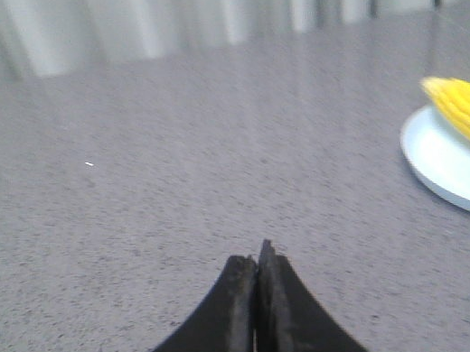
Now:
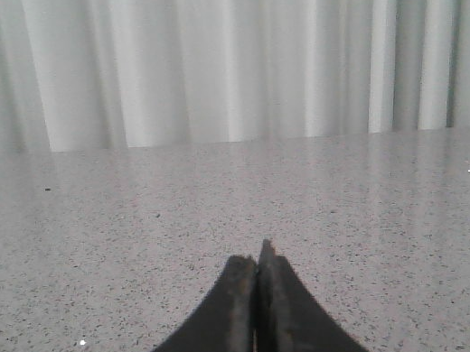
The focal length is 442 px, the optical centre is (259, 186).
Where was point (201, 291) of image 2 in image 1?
[147, 285]
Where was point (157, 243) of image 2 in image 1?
[95, 227]
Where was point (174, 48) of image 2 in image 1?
out of view
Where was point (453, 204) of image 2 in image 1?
[373, 138]
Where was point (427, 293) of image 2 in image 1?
[348, 259]
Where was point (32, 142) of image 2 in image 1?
out of view
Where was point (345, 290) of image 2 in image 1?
hidden
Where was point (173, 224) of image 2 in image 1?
[106, 198]
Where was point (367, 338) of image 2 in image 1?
hidden
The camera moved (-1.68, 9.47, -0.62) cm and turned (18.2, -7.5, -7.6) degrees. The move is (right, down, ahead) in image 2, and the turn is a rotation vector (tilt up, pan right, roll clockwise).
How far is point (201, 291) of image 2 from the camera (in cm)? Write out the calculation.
Same point in image 1: (147, 285)
Lens distortion: small
Corrected for the turn = (147, 285) rotated by (-18.2, 7.5, 7.6) degrees = (174, 430)
Disparity in y = 430 − 291 = 139 px
Pixels from centre = 430 − 186 = 244 px
Depth = (focal length × move down − pixels from centre × move ahead) / disparity = (442 × 9.47 − 244 × (-0.62)) / 139 = (4185.74 − (-151.28)) / 139 = 4337.02 / 139 = 31.2 cm
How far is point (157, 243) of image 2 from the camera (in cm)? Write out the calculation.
Same point in image 1: (95, 227)
Lens distortion: small
Corrected for the turn = (95, 227) rotated by (-18.2, 7.5, 7.6) degrees = (135, 353)
Disparity in y = 353 − 243 = 110 px
Pixels from centre = 353 − 186 = 167 px
Depth = (focal length × move down − pixels from centre × move ahead) / disparity = (442 × 9.47 − 167 × (-0.62)) / 110 = (4185.74 − (-103.54)) / 110 = 4289.28 / 110 = 39.0 cm
